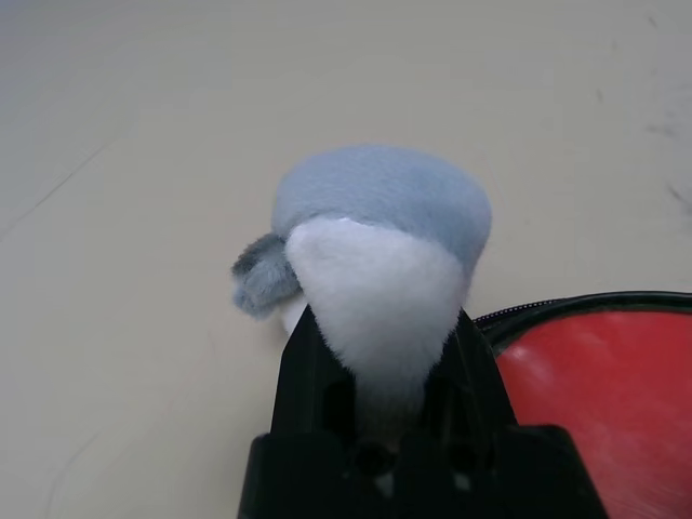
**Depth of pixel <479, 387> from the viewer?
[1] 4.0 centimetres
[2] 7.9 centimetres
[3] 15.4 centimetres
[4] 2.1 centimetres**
[2]

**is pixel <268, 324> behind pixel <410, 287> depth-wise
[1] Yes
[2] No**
[1]

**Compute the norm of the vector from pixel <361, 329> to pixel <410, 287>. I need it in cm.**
1.3 centimetres

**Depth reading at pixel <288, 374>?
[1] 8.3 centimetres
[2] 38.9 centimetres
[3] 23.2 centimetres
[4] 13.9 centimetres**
[1]

